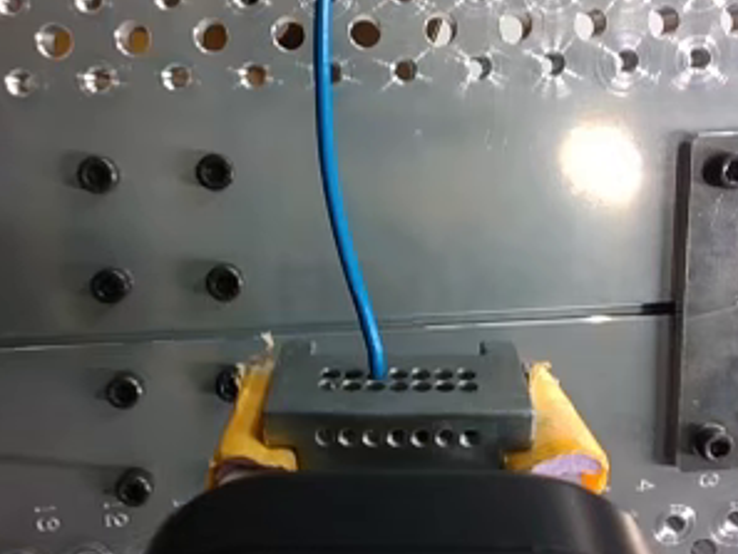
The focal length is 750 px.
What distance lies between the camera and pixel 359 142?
0.204 metres

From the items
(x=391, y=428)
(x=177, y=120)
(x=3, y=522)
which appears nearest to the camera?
(x=391, y=428)

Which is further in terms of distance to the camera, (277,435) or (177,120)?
(177,120)

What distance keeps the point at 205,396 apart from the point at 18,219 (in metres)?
0.069

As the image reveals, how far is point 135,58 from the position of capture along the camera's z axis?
198mm

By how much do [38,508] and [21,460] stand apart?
0.61 inches

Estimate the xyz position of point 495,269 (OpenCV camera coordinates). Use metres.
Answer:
(0.036, -0.002, 0.213)

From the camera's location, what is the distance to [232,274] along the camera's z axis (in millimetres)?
207

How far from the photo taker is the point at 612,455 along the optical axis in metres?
0.226

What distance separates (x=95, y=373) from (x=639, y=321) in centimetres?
15.7

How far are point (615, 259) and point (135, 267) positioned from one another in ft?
0.444

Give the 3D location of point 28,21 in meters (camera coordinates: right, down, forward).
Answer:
(-0.087, -0.065, 0.195)

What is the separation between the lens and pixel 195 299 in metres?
0.211

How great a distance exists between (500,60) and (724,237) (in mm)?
80

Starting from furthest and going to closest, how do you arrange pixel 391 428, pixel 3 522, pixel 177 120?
pixel 3 522
pixel 177 120
pixel 391 428

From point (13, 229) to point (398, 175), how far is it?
0.105m

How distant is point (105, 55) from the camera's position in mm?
198

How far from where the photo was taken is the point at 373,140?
204mm

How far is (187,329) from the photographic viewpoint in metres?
0.213

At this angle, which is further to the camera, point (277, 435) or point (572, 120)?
point (572, 120)

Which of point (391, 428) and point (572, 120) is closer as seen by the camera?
point (391, 428)

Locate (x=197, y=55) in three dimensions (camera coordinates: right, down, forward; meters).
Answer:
(-0.045, -0.058, 0.198)

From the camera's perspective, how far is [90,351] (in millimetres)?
213
